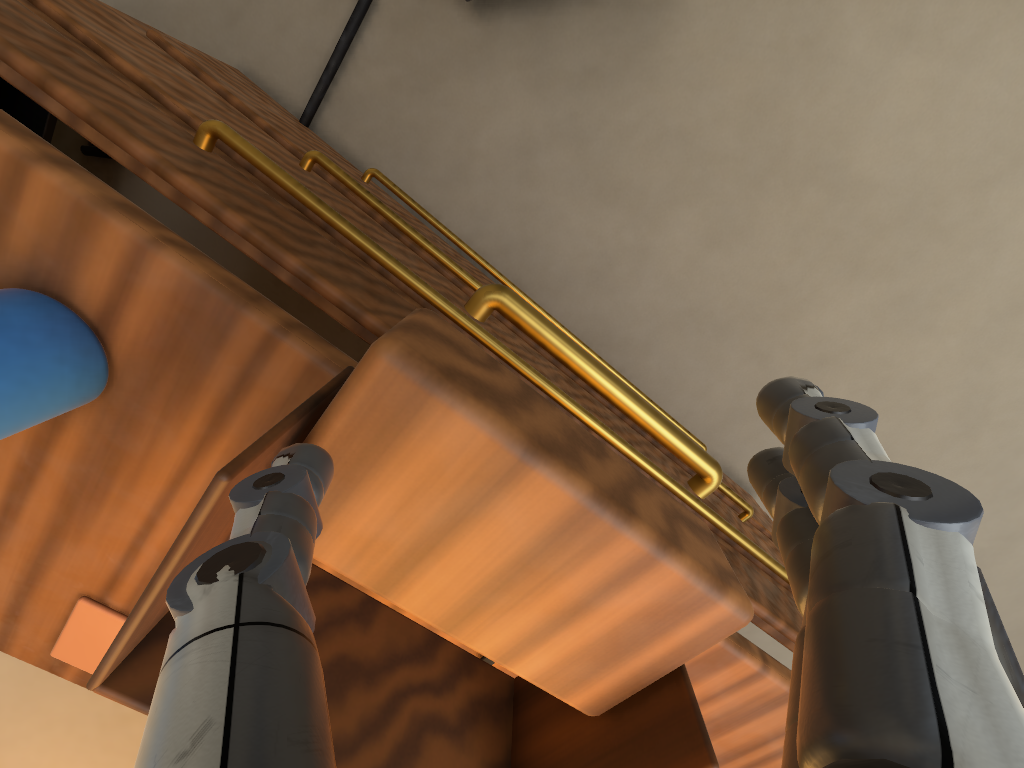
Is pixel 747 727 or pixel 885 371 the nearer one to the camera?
pixel 747 727

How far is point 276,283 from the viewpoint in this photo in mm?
1086

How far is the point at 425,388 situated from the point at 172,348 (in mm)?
280

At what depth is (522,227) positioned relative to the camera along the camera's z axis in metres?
1.000

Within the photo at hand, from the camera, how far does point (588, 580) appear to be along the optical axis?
0.711 feet

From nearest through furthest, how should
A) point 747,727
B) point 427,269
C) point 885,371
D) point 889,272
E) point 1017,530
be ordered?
point 747,727 → point 427,269 → point 889,272 → point 885,371 → point 1017,530

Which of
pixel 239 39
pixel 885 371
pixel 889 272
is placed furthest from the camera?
pixel 885 371

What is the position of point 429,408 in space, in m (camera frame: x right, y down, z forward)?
(-0.037, 0.011, 0.180)

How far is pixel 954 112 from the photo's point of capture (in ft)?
2.847

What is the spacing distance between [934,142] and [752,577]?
3.473 ft

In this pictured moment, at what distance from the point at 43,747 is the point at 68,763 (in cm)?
4.1

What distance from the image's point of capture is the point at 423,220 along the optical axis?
100.5 cm

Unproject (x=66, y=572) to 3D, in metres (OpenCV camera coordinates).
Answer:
(-0.484, 0.205, 0.432)

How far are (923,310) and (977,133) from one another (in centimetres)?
39.6

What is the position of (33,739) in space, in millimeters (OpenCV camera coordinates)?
(-685, 509, 569)

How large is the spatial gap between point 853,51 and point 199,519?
131.7 centimetres

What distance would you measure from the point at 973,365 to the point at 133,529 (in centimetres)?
178.4

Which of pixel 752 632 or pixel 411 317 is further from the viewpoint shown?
pixel 752 632

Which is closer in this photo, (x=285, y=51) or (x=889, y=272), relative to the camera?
(x=285, y=51)

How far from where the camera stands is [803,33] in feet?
2.718

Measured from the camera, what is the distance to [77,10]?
481 millimetres

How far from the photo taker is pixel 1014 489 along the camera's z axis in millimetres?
1224

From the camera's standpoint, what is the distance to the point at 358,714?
0.273 m
